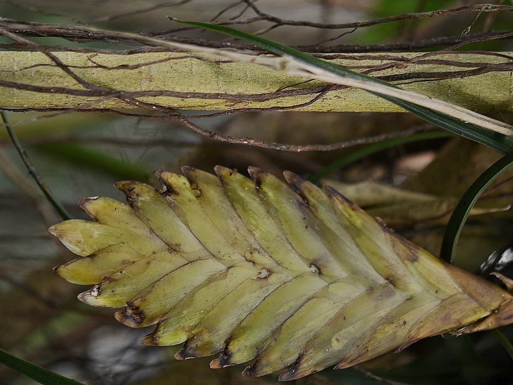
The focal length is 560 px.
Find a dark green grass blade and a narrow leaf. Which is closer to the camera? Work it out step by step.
Dark green grass blade: at (416, 109), depth ≈ 15.5 cm
Narrow leaf: at (375, 149), depth ≈ 22.1 cm
Depths: 15.5 < 22.1
Closer to the camera: dark green grass blade
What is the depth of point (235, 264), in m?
0.159
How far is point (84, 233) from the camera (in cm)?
15.2
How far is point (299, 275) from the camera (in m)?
0.161
